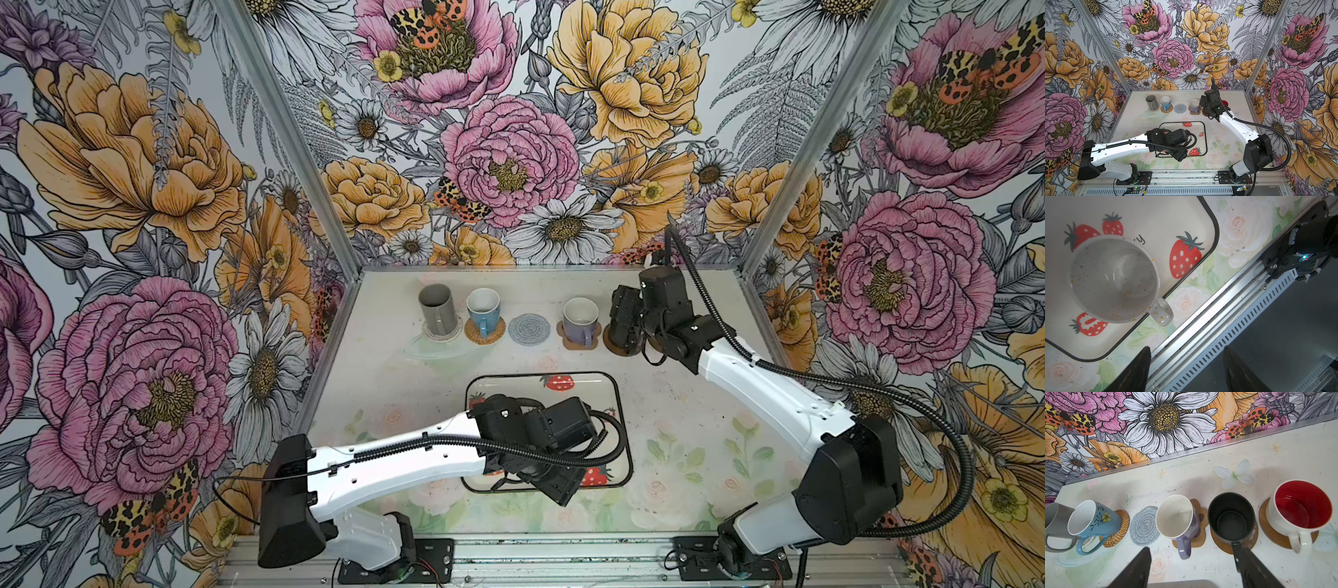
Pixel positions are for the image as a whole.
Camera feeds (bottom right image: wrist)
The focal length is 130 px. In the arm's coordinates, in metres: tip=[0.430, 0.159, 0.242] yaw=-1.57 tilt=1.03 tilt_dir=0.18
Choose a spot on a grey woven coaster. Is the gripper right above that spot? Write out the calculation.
Grey woven coaster: pixel (1143, 528)
Where the gripper would land: (1222, 559)
Error right in the image ≈ -0.221 m
Error up in the image ≈ 0.077 m
Image right, in the arm's axes = (cos(yaw), sin(yaw)) = (cos(-1.57), sin(-1.57)) = (0.001, -1.000)
Image up, in the arm's axes = (-sin(yaw), cos(yaw)) = (1.000, 0.001)
Move = error right · image right + error up · image up = -0.221 · (0.001, -1.000) + 0.077 · (1.000, 0.001) = (0.077, 0.221) m
New position = tip + move = (0.430, 0.159) + (0.077, 0.221) = (0.507, 0.380) m
Distance to move = √(0.077² + 0.221²) = 0.234 m
Lined up (within 0.02 m)? 0.234 ≥ 0.02, so no
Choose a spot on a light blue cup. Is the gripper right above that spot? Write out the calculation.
Light blue cup: pixel (1093, 518)
Where the gripper would land: (1222, 559)
Error right in the image ≈ -0.291 m
Error up in the image ≈ 0.083 m
Image right, in the arm's axes = (cos(yaw), sin(yaw)) = (cos(-1.57), sin(-1.57)) = (0.001, -1.000)
Image up, in the arm's axes = (-sin(yaw), cos(yaw)) = (1.000, 0.001)
Move = error right · image right + error up · image up = -0.291 · (0.001, -1.000) + 0.083 · (1.000, 0.001) = (0.083, 0.291) m
New position = tip + move = (0.430, 0.159) + (0.083, 0.291) = (0.513, 0.450) m
Distance to move = √(0.083² + 0.291²) = 0.303 m
Lined up (within 0.02 m)? 0.303 ≥ 0.02, so no
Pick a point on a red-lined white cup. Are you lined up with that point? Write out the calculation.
Red-lined white cup: pixel (1301, 506)
Where the gripper would land: (1222, 559)
Error right in the image ≈ 0.181 m
Error up in the image ≈ 0.091 m
Image right, in the arm's axes = (cos(yaw), sin(yaw)) = (cos(-1.57), sin(-1.57)) = (0.001, -1.000)
Image up, in the arm's axes = (-sin(yaw), cos(yaw)) = (1.000, 0.001)
Move = error right · image right + error up · image up = 0.181 · (0.001, -1.000) + 0.091 · (1.000, 0.001) = (0.091, -0.181) m
New position = tip + move = (0.430, 0.159) + (0.091, -0.181) = (0.521, -0.022) m
Distance to move = √(0.091² + (-0.181)²) = 0.203 m
Lined up (within 0.02 m)? 0.203 ≥ 0.02, so no
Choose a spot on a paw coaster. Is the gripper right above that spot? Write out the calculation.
Paw coaster: pixel (1200, 538)
Where the gripper would land: (1222, 559)
Error right in the image ≈ -0.051 m
Error up in the image ≈ 0.044 m
Image right, in the arm's axes = (cos(yaw), sin(yaw)) = (cos(-1.57), sin(-1.57)) = (0.001, -1.000)
Image up, in the arm's axes = (-sin(yaw), cos(yaw)) = (1.000, 0.001)
Move = error right · image right + error up · image up = -0.051 · (0.001, -1.000) + 0.044 · (1.000, 0.001) = (0.044, 0.051) m
New position = tip + move = (0.430, 0.159) + (0.044, 0.051) = (0.474, 0.210) m
Distance to move = √(0.044² + 0.051²) = 0.067 m
Lined up (within 0.02 m)? 0.067 ≥ 0.02, so no
